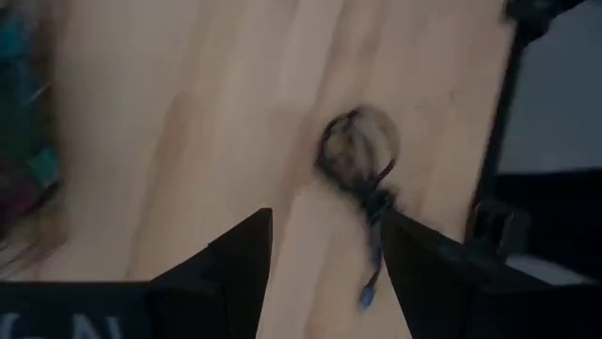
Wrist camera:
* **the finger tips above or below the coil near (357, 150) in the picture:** Below.
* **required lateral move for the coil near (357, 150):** Right.
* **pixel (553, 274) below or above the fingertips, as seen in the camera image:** Below.
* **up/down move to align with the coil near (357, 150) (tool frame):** 3.2 centimetres down.
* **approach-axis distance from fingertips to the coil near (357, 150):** 21.2 centimetres.
